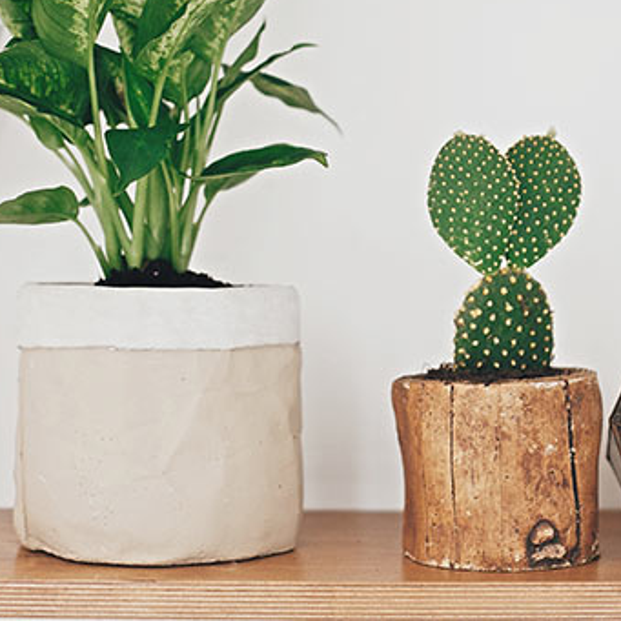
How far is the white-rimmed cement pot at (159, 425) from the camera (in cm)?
89.8
